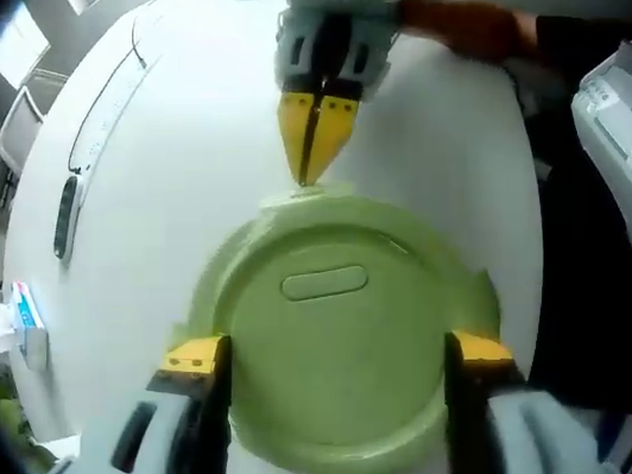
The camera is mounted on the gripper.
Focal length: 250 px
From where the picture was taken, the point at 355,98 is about 137 mm away.
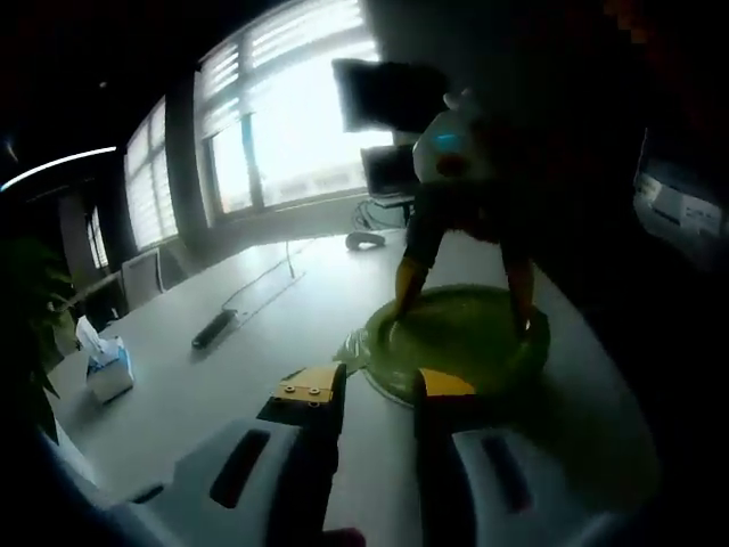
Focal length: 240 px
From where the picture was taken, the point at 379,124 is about 881 mm away.
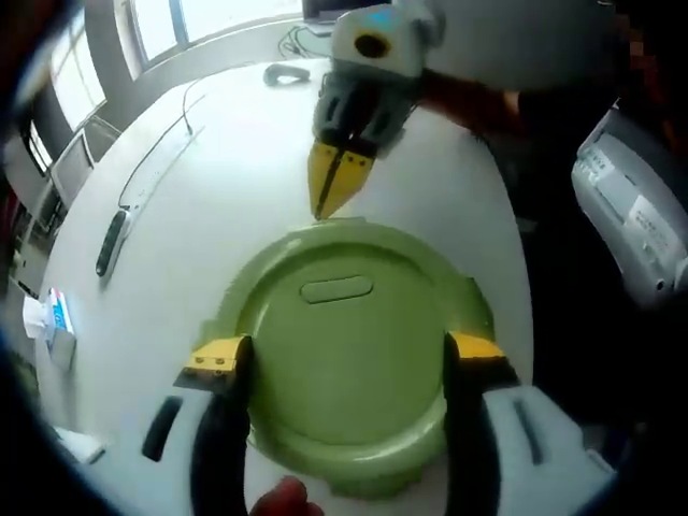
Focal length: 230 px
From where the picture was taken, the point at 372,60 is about 129 mm away.
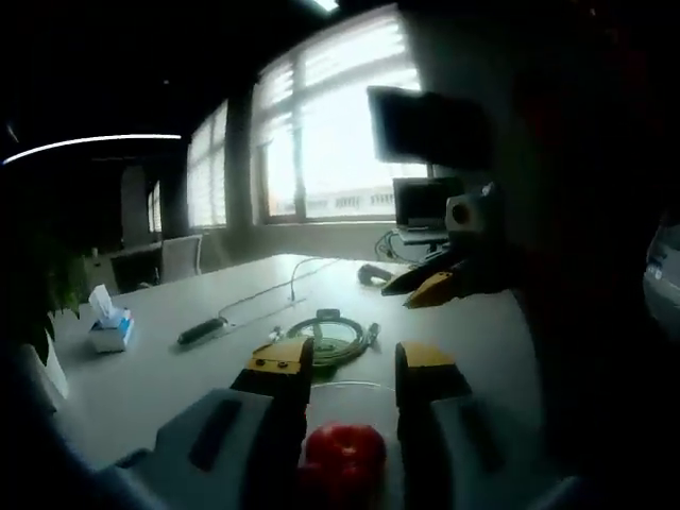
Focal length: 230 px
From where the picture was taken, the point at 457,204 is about 266 mm away.
